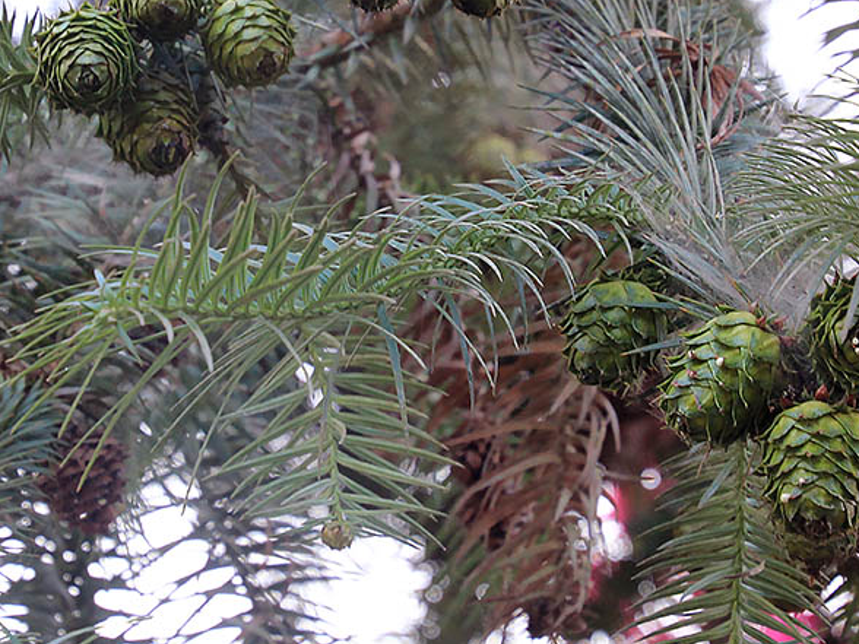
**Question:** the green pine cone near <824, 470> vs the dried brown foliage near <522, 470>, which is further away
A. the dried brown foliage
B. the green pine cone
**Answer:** A. the dried brown foliage

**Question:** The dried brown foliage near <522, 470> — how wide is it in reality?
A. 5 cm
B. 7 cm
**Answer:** A. 5 cm

